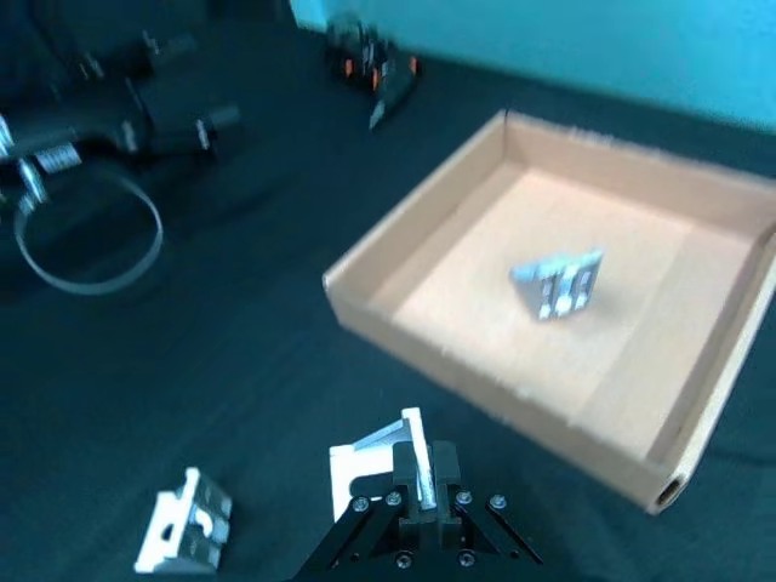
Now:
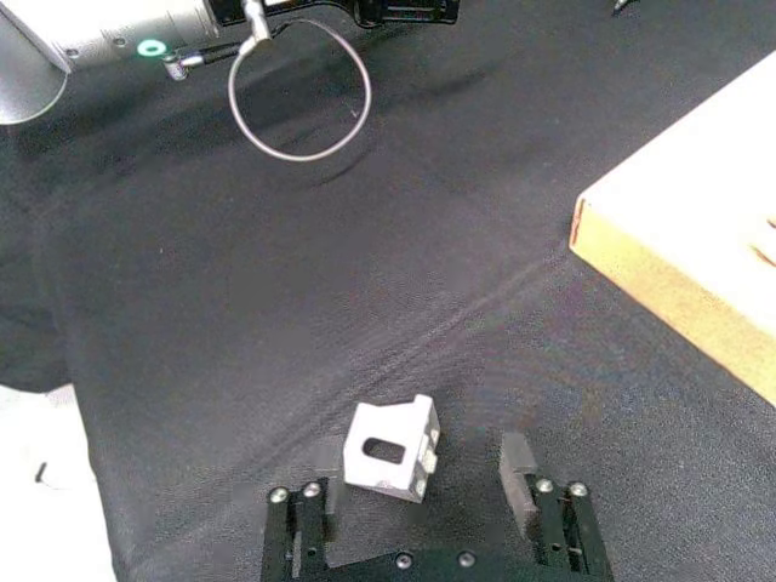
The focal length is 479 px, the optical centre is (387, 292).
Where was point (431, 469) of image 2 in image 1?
[224, 538]
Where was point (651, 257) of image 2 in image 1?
[375, 319]
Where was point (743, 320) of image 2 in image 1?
[437, 353]
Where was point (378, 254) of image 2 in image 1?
[180, 360]
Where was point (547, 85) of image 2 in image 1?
[319, 195]
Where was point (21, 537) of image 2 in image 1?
out of view
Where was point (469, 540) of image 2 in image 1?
out of view
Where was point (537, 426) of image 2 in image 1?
[314, 477]
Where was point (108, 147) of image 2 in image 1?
out of view
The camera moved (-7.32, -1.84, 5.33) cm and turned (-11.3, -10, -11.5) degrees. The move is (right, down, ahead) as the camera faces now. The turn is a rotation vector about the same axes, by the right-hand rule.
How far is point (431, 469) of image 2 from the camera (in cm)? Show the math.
Same point in image 1: (224, 538)
Lens distortion: small
Corrected for the turn = (224, 538) rotated by (11.3, 10, 11.5) degrees = (289, 396)
Disparity in x = 289 − 431 = -142 px
Pixels from centre = 289 − 387 = -98 px
Depth = (focal length × move right − pixels from centre × move ahead) / disparity = (479 × (-7.32) − (-98) × 5.33) / (-142) = (-3506.28 − (-522.34)) / (-142) = -2983.94 / (-142) = 21.0 cm
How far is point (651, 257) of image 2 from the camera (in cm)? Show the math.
Same point in image 1: (375, 319)
Lens distortion: small
Corrected for the turn = (375, 319) rotated by (11.3, 10, 11.5) degrees = (463, 230)
Disparity in x = 463 − 651 = -188 px
Pixels from centre = 463 − 387 = 76 px
Depth = (focal length × move right − pixels from centre × move ahead) / disparity = (479 × (-7.32) − 76 × 5.33) / (-188) = (-3506.28 − 405.08) / (-188) = -3911.36 / (-188) = 20.8 cm
